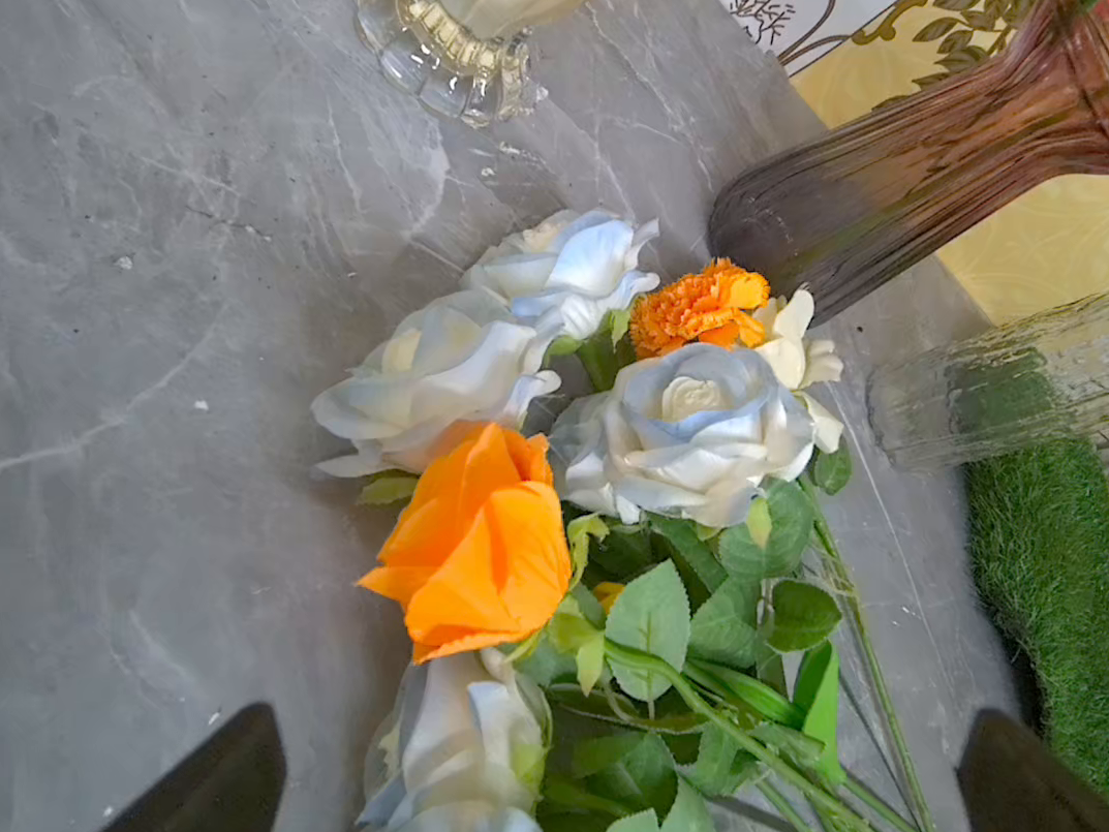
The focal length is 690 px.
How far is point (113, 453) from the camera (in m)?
0.21
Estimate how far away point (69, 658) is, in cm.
19.1
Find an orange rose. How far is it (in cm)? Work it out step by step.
Position in the image: (478, 555)
Edge pixels: (441, 457), (483, 646)
Apparent size = sqrt((483 - 441)^2 + (646 - 457)^2) = 194 px
Real size: about 5.4 cm
Distance = focal length * real size / apparent size = 690 * 5.4 / 194 = 19.2 cm
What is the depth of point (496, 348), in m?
0.23
